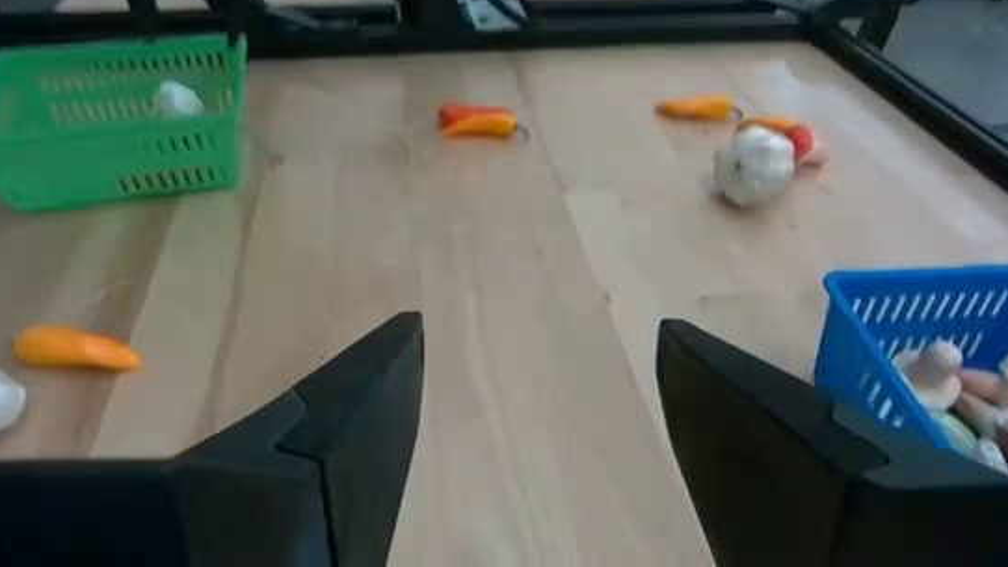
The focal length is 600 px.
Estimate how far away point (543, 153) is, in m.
0.418
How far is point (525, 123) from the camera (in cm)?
44.7
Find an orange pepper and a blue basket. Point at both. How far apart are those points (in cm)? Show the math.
Orange pepper: pixel (51, 344), depth ≈ 26.7 cm
Blue basket: pixel (997, 307), depth ≈ 26.8 cm
Offset across the image ≈ 42.5 cm
Depth offset = 26.8 - 26.7 = 0.1 cm
Distance = sqrt(offset across the image^2 + depth offset^2) = sqrt(42.5^2 + 0.1^2) = 42.5 cm
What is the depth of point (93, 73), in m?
0.403
